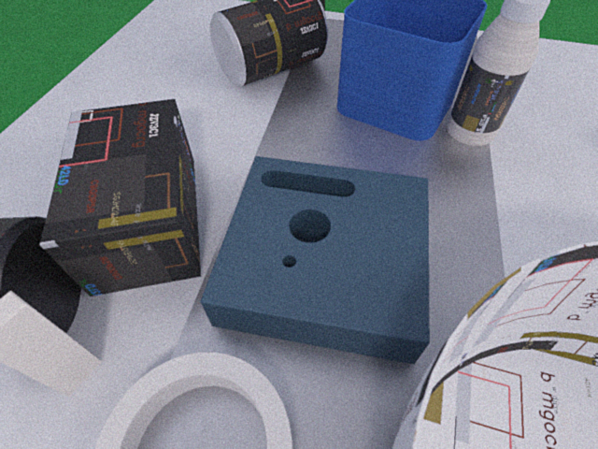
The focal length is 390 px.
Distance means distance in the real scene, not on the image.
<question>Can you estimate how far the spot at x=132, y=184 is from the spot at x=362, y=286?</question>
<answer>0.161 meters</answer>
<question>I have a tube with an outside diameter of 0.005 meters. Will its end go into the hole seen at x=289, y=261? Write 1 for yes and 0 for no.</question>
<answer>1</answer>
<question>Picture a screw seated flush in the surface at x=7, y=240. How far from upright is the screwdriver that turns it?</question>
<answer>46°</answer>
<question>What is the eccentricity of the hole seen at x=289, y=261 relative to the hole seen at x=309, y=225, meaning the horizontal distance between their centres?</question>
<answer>0.032 meters</answer>
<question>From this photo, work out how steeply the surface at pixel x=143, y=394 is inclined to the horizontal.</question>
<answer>0°</answer>
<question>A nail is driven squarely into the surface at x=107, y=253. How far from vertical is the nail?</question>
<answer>90°</answer>
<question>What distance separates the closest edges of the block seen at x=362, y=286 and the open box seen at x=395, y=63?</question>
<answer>0.088 meters</answer>
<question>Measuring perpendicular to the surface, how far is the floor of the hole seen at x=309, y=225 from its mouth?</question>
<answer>0.028 meters</answer>
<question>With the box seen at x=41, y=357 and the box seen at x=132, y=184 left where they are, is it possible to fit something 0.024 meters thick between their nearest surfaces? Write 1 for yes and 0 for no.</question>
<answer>1</answer>
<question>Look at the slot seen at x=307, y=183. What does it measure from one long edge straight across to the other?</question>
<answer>0.018 meters</answer>
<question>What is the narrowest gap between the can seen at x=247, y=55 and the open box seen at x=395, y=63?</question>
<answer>0.041 meters</answer>
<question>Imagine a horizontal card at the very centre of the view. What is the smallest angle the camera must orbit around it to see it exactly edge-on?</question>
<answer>53°</answer>
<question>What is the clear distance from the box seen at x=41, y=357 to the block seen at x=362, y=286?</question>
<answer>0.072 meters</answer>
